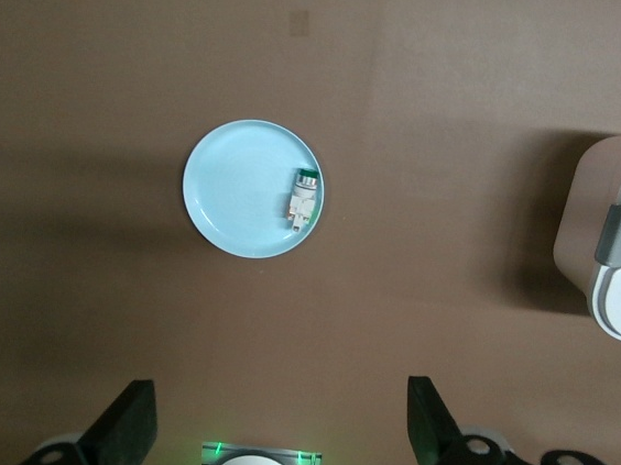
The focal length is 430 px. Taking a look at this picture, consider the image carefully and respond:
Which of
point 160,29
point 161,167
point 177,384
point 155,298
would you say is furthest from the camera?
point 177,384

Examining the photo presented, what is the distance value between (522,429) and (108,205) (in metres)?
0.717

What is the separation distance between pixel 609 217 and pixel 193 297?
52.5 centimetres

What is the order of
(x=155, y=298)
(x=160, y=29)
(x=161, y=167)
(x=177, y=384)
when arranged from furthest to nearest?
(x=177, y=384) > (x=155, y=298) > (x=161, y=167) > (x=160, y=29)

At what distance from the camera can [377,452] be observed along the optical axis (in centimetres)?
69.8

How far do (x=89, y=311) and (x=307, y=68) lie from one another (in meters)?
0.469

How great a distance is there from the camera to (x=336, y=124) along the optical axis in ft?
1.799

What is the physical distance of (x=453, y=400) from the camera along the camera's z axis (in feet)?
2.185

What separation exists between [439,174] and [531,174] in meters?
0.121

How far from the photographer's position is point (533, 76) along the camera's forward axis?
0.526m

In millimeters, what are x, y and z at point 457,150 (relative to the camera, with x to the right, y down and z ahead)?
(192, -108, 555)

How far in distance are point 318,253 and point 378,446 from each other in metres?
0.348

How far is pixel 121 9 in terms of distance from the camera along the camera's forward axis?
0.512m

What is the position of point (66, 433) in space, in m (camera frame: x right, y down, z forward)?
(-0.400, 0.331, 0.698)

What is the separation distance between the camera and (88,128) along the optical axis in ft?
1.818

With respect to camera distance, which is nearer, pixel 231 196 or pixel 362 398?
pixel 231 196

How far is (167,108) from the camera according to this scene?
0.545 m

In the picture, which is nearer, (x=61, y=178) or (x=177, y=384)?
(x=61, y=178)

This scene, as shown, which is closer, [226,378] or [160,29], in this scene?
[160,29]

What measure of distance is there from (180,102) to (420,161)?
12.60 inches

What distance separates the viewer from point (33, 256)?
0.608 m

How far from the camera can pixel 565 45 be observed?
515 mm

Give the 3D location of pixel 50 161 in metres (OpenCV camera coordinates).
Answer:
(-0.350, -0.096, 0.567)
